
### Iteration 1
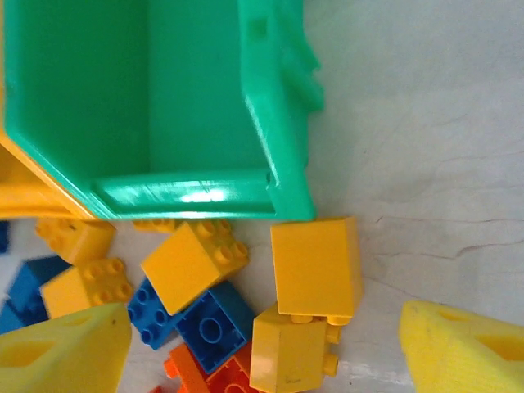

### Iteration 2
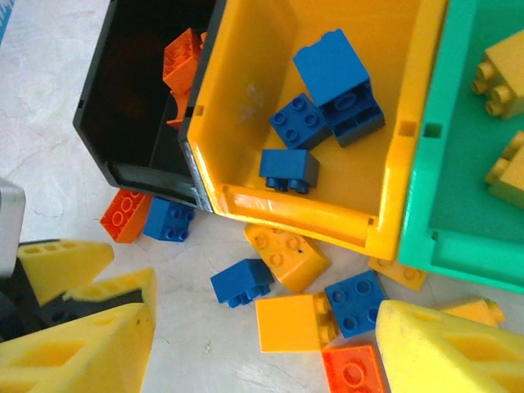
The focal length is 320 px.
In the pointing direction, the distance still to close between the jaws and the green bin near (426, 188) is 55 mm.
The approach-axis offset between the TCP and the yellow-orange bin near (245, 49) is 158 mm.
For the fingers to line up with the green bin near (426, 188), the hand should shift 69 mm right.
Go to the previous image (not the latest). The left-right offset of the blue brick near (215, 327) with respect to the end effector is 24 mm left.
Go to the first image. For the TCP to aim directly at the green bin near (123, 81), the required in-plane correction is 79 mm left and 51 mm up.
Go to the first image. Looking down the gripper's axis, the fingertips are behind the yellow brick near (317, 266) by 37 mm.
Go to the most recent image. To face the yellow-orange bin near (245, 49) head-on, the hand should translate 10 mm left and 67 mm up.
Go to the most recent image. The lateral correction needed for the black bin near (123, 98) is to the left.
